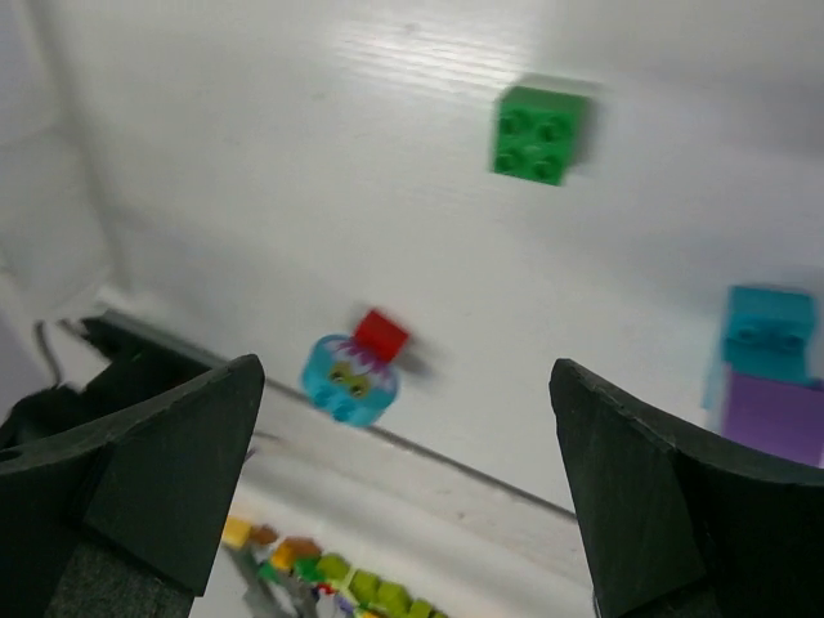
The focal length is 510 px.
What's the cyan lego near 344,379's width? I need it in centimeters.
5.8 cm
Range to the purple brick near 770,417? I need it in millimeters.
176 mm
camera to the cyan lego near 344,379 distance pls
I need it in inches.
12.7 in
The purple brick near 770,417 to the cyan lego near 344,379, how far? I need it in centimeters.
22.5 cm
